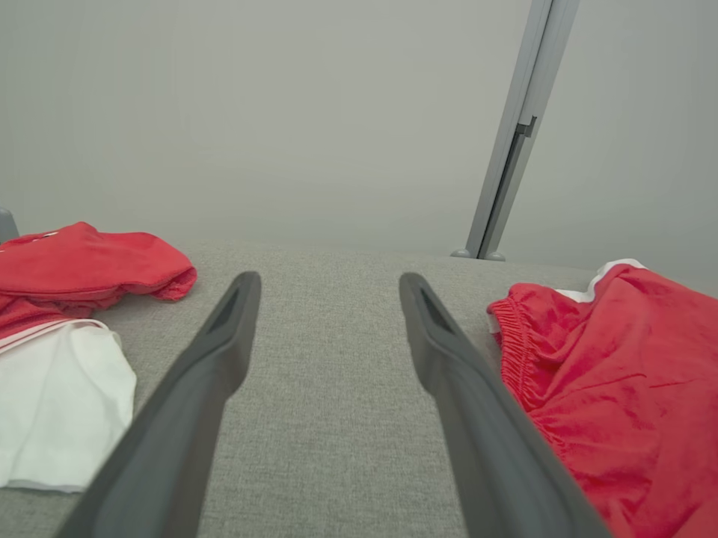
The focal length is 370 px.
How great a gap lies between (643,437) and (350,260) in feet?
0.909

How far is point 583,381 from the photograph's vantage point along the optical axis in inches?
8.75

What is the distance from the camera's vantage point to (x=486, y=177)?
673 mm

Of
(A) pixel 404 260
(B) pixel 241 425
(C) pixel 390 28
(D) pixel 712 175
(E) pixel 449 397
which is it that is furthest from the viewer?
(D) pixel 712 175

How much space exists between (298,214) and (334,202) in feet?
0.248

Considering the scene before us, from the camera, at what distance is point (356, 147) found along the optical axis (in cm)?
64.3

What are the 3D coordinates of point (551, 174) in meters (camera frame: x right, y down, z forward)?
(0.349, -0.171, 0.669)

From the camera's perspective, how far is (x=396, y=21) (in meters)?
0.548

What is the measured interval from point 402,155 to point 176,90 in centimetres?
40.3

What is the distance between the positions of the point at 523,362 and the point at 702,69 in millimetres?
685

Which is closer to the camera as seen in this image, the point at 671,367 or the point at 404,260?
the point at 671,367

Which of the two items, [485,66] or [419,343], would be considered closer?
[419,343]

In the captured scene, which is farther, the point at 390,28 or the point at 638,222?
the point at 638,222

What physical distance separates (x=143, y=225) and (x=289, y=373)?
63.5cm

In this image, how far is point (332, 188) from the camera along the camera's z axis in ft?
2.232

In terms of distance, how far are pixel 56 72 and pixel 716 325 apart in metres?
0.940

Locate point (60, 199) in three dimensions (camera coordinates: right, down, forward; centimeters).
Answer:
(-60.2, -13.9, 68.9)

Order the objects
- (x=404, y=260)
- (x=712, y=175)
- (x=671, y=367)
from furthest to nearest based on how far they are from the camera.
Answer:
(x=712, y=175), (x=404, y=260), (x=671, y=367)

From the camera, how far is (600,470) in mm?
180

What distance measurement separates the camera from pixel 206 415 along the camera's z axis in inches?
2.67

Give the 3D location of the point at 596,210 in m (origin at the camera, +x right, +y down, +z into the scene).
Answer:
(0.450, -0.111, 0.701)

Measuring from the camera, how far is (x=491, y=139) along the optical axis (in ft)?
2.091

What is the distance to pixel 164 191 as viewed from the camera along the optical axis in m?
0.681
